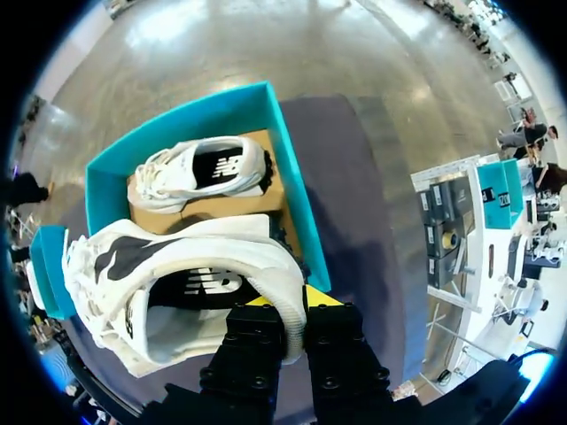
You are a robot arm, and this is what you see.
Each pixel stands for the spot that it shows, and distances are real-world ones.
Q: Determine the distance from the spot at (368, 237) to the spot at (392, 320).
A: ~9.9 inches
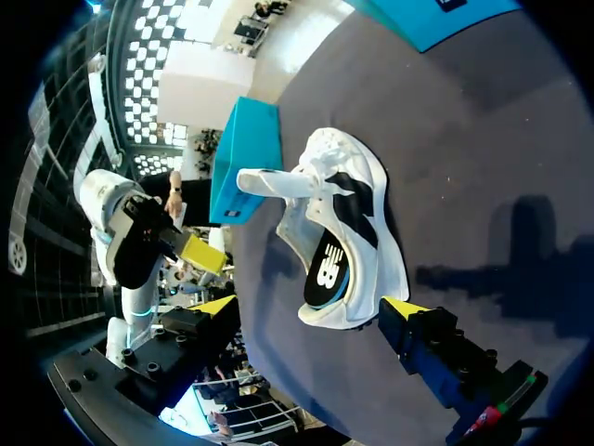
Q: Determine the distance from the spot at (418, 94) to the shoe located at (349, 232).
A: ~8.4 inches
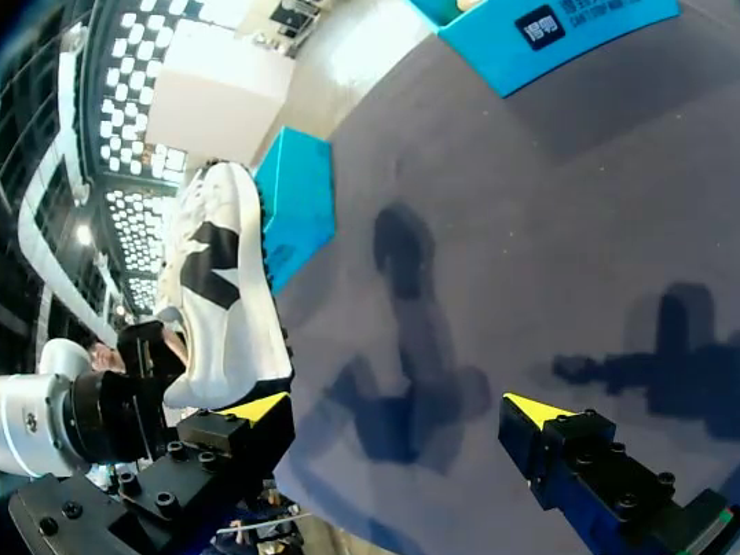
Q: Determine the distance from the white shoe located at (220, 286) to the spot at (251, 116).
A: ~240.0 inches
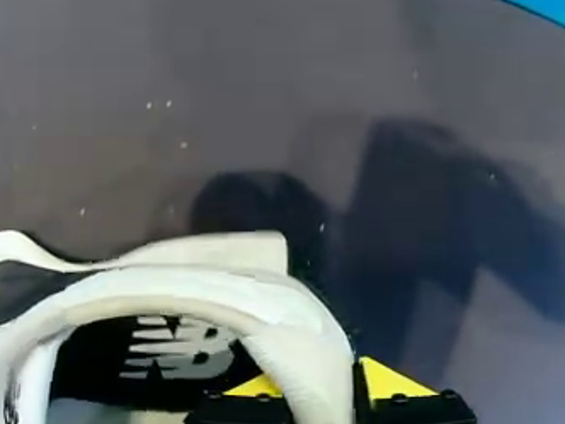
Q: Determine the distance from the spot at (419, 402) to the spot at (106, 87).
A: ~8.4 inches
